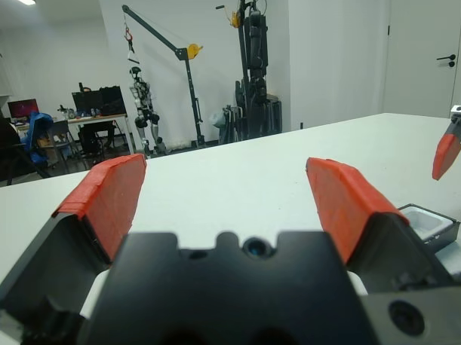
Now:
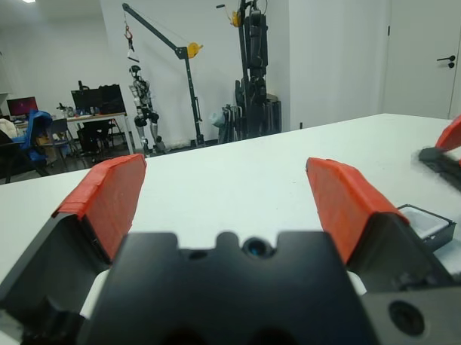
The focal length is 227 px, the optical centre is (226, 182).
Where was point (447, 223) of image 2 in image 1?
[451, 222]
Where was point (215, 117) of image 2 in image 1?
[215, 117]
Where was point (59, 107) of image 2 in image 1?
[60, 109]
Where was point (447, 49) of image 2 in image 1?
[446, 48]
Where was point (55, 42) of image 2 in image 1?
[55, 44]
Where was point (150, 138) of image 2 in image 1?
[151, 140]
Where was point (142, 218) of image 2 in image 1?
[143, 218]
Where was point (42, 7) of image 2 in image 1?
[42, 9]
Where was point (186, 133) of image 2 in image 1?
[187, 134]
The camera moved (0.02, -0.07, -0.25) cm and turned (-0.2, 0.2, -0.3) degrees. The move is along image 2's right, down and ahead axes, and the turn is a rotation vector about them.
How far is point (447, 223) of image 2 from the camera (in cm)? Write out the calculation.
Match in image 1: (451, 222)
Lens distortion: small
Without the rotation = (451, 222) rotated by (0.2, -0.2, 0.3) degrees = (449, 222)
Parallax in x = 449 - 447 = 2 px, too small to triangulate
Depth ~ 22.0 cm
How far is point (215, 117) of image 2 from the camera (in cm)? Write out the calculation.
Match in image 1: (215, 117)
Lens distortion: small
Without the rotation = (215, 117) rotated by (0.2, -0.2, 0.3) degrees = (215, 116)
Parallax in y = 116 - 117 = -1 px, too small to triangulate
Depth ~ 261.4 cm
